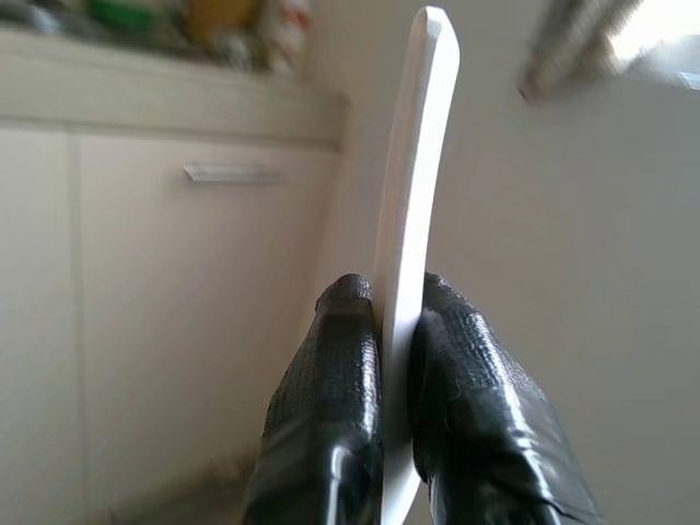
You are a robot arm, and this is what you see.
depth to the white spoon handle at (415,209): 2.8 inches
viewer distance to the spot at pixel (104,261): 22.9 inches
camera depth of the spot at pixel (92,276): 22.9 inches
the white spoon handle at (415,209) distance from the spot at pixel (129,194): 22.5 inches
the spot at pixel (129,194) z distance from camera: 22.0 inches
